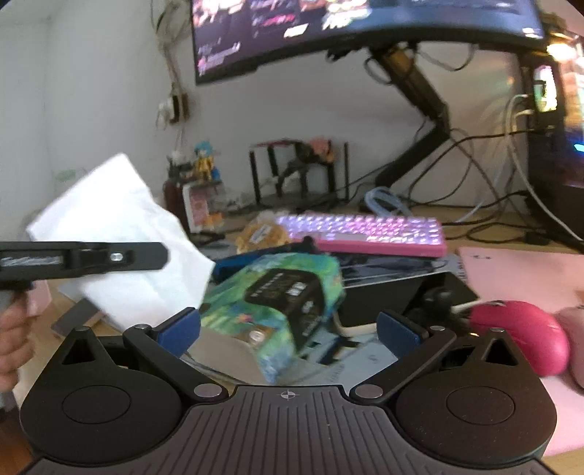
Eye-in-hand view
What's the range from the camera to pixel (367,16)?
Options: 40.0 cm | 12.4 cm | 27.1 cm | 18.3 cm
27.1 cm
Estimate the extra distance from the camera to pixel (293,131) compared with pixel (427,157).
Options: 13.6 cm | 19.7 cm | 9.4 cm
13.6 cm
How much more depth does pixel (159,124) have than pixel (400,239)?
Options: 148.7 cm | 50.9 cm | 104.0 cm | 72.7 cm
50.9 cm
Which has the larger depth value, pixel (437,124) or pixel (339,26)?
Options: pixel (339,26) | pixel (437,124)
pixel (437,124)
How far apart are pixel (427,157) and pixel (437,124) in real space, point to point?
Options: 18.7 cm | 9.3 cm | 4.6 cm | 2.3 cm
9.3 cm
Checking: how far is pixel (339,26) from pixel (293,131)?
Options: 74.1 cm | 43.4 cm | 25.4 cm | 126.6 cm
43.4 cm
